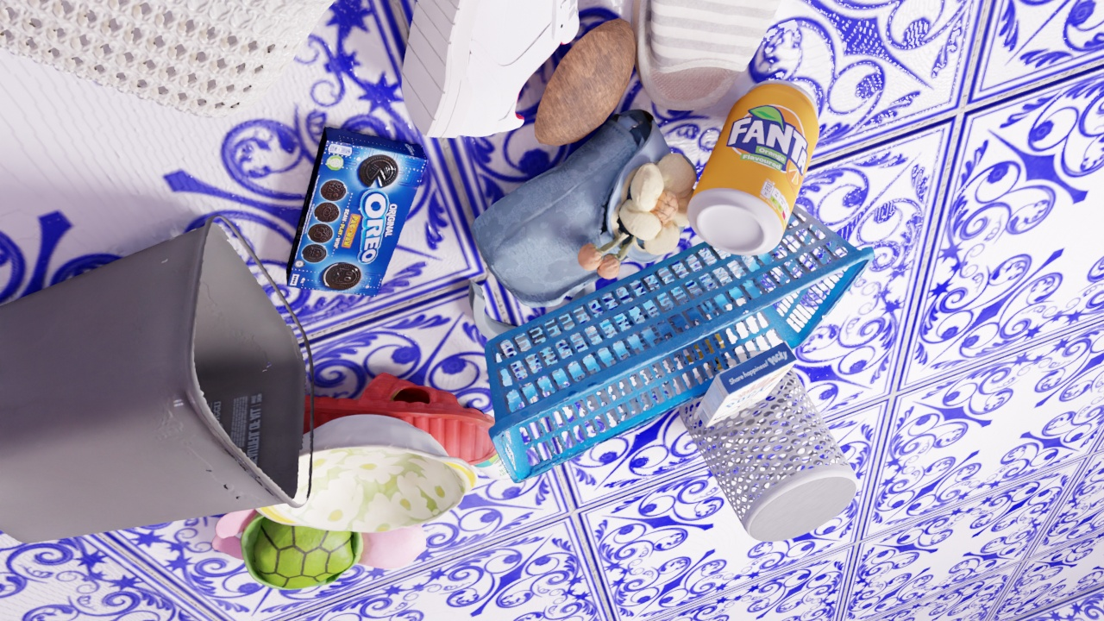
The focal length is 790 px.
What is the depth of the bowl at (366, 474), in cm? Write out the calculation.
Edge pixels: (257, 510), (476, 478)
Real size parallel to the image plane ≈ 21.7 cm
Apparent size = √((476 − 257)² + (510 − 478)²) = 221 px
Distance from the camera = focal length × real size / apparent size = 790 × 21.7 / 221 = 77.6 cm
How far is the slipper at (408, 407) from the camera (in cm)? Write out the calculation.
Edge pixels: (313, 400), (493, 444)
Real size parallel to the image plane ≈ 19.3 cm
Apparent size = √((493 − 313)² + (444 − 400)²) = 185 px
Distance from the camera = focal length × real size / apparent size = 790 × 19.3 / 185 = 82.4 cm
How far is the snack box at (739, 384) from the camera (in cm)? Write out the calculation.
Edge pixels: (696, 412), (795, 360)
Real size parallel to the image plane ≈ 12.0 cm
Apparent size = √((795 − 696)² + (412 − 360)²) = 112 px
Distance from the camera = focal length × real size / apparent size = 790 × 12.0 / 112 = 84.6 cm
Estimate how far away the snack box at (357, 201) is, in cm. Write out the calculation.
Edge pixels: (376, 136), (335, 292)
Real size parallel to the image plane ≈ 13.4 cm
Apparent size = √((376 − 335)² + (292 − 136)²) = 161 px
Distance from the camera = focal length × real size / apparent size = 790 × 13.4 / 161 = 65.8 cm
